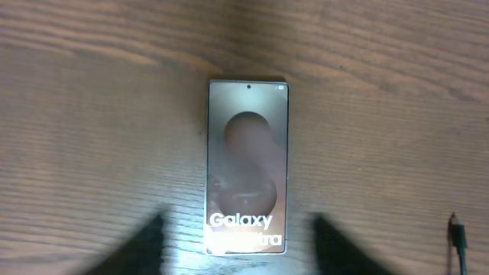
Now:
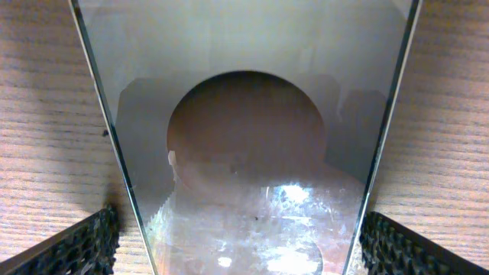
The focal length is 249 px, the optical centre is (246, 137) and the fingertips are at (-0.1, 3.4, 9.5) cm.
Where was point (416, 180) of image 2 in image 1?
[299, 149]
